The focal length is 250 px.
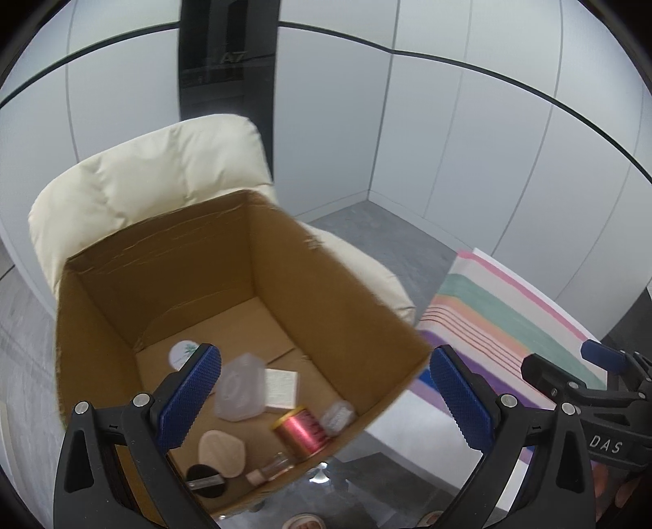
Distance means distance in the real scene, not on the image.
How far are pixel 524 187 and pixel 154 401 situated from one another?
1359 mm

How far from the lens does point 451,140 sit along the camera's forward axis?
1.029 metres

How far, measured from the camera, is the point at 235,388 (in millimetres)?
275

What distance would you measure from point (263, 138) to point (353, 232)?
0.709 m

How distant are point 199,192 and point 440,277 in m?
1.133

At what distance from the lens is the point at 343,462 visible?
1.858 feet

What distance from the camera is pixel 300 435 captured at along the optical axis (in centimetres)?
25.2

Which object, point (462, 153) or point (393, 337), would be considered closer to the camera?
point (393, 337)

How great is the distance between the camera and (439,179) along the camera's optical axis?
120.4 cm

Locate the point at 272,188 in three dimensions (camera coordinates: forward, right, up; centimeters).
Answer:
(49.4, -10.7, 18.1)

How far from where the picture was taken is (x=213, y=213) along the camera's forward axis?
11.85 inches

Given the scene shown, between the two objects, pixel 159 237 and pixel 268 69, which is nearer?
pixel 159 237

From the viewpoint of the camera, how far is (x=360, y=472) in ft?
1.813

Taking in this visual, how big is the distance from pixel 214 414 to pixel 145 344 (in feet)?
0.574

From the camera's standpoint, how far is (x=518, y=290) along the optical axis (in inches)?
18.79

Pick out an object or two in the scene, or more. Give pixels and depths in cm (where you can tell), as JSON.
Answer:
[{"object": "cream armchair", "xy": [147, 179], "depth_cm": 35.3}, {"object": "crumpled clear wrapper", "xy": [337, 415]}, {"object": "small glass bottle", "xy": [271, 468]}, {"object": "white card", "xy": [281, 389], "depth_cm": 28.6}, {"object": "clear plastic case", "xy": [241, 391]}, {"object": "black round puff", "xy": [204, 480]}]

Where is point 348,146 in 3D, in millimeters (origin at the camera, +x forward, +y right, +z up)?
(1237, 135, 704)

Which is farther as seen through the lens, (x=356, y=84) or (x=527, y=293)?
(x=356, y=84)
